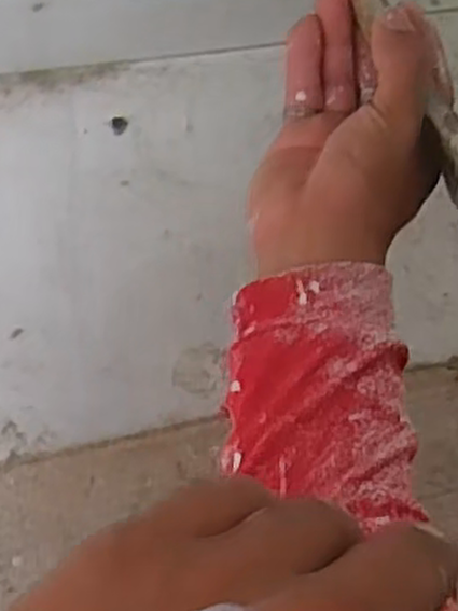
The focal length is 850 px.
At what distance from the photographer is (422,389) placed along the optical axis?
1.690ft

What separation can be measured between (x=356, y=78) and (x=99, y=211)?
6.44 inches

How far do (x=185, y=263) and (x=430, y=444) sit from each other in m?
0.18

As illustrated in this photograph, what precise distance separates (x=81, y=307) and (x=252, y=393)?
0.18 m

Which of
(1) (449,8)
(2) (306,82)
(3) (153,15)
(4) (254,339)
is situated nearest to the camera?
(4) (254,339)

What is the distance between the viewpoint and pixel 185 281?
504 mm

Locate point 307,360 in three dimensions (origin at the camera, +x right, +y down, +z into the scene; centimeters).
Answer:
(3.2, 2.2, 34.0)

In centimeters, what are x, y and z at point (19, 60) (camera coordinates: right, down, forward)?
(-12.0, -13.9, 50.2)

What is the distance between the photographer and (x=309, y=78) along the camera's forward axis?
1.403 ft

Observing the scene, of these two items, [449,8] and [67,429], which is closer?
[67,429]

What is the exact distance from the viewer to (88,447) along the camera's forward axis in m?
0.48

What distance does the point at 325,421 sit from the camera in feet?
1.07

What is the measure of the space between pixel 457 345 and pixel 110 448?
8.63 inches

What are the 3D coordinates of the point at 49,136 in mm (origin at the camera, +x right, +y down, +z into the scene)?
(-103, -97, 500)

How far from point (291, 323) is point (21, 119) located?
0.787ft

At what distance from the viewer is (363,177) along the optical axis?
0.37 metres

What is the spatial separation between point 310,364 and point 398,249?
20.3 centimetres

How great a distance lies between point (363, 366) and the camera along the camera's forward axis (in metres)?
0.34

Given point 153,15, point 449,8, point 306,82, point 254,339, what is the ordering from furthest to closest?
point 449,8, point 153,15, point 306,82, point 254,339

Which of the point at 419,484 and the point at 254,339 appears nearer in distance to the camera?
the point at 254,339

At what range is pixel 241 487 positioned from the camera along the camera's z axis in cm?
18.2

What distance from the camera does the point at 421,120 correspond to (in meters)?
0.39

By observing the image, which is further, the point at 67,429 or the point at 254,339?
the point at 67,429
